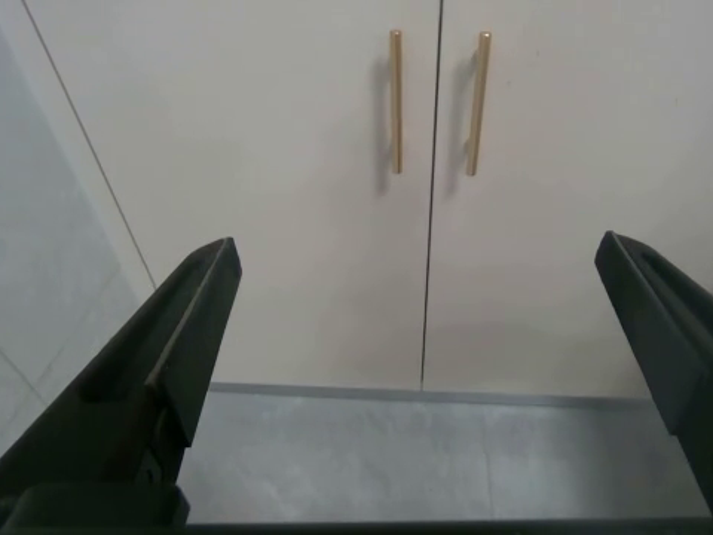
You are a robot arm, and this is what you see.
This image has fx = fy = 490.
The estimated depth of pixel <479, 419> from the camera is ninety centimetres.
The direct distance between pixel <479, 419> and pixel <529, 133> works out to fifty-nine centimetres.
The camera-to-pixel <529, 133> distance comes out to forty-nine centimetres.
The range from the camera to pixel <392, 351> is seventy-seven centimetres.
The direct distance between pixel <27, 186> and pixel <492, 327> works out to sixty-one centimetres.
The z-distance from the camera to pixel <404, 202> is fifty-seven centimetres.
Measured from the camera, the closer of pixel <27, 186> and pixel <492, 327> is pixel <27, 186>.
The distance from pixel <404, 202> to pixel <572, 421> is sixty centimetres.
